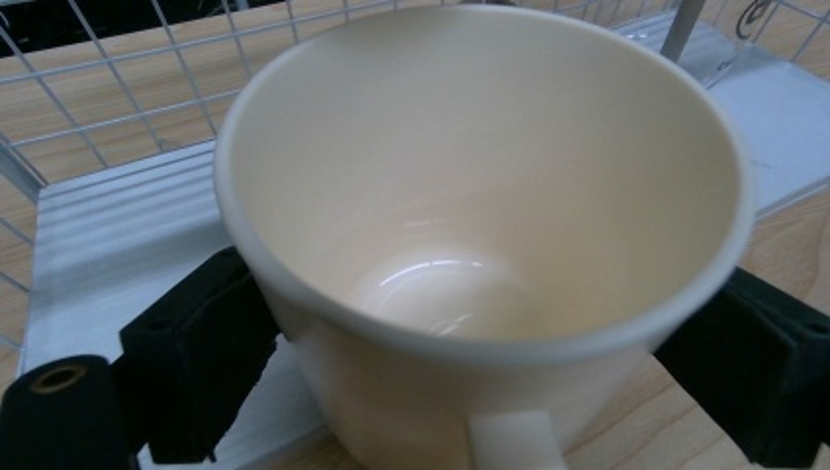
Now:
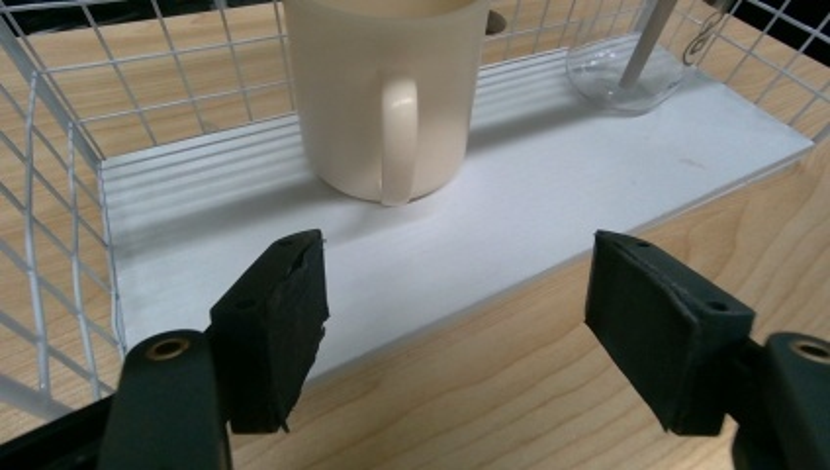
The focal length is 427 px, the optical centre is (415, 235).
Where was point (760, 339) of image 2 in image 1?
out of view
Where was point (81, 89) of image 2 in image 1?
[46, 110]
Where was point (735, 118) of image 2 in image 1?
[808, 103]
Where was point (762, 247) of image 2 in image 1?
out of view
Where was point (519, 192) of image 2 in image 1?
hidden
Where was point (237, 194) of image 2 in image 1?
[185, 223]
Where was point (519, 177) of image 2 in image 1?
hidden
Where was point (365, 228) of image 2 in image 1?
hidden
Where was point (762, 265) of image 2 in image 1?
out of view
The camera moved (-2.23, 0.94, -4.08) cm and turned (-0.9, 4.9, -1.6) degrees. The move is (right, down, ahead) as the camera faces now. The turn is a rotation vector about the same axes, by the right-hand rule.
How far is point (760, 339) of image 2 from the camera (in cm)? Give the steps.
Match in image 1: out of view, so can't triangulate
Depth by eye ~ 19.8 cm
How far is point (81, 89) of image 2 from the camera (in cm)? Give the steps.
Match in image 1: (46, 110)
Lens distortion: small
Corrected for the turn = (46, 110) rotated by (0.9, -4.9, 1.6) degrees = (-21, 80)
Parallax in x = -21 - 81 = -102 px
Pixels from centre = -21 - 415 = -436 px
Depth = (focal length * move right - pixels from centre * move ahead) / parallax = (427 * (-2.23) - (-436) * (-4.08)) / (-102) = (-952.21 - 1778.88) / (-102) = -2731.09 / (-102) = 26.8 cm
